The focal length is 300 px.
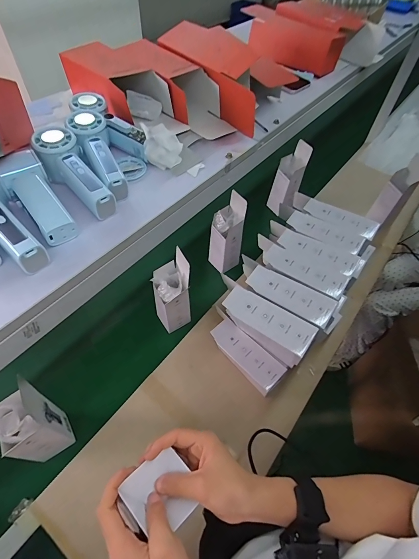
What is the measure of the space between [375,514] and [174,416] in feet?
1.471

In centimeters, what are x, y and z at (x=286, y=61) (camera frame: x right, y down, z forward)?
(19.3, -54.9, 76.1)

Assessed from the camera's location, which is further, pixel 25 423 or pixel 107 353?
pixel 107 353

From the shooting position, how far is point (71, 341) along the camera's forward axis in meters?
0.963

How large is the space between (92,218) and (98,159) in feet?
0.288

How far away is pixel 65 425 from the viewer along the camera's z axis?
0.652m

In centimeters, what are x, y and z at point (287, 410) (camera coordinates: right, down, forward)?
(19.0, 31.7, 73.4)

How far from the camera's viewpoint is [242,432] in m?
0.692

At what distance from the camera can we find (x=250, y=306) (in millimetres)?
642

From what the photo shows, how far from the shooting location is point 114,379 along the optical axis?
1003 mm

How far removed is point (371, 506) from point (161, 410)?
0.468 metres

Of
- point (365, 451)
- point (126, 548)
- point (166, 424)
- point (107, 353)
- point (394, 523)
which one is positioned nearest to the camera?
point (126, 548)

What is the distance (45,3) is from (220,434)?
2.098 m

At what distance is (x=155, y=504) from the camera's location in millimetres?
325

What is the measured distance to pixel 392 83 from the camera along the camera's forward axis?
1235 mm

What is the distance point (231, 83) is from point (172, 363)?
60.1cm

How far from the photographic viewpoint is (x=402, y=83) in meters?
1.256

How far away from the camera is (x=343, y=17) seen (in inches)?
28.82

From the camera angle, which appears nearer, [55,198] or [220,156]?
[55,198]

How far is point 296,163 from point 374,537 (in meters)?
0.962

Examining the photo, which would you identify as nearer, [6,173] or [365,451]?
[6,173]

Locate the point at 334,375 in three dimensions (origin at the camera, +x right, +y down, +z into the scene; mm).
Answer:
(613, 472, 1482)

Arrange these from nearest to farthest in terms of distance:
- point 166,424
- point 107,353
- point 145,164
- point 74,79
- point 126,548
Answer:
point 126,548
point 145,164
point 74,79
point 166,424
point 107,353
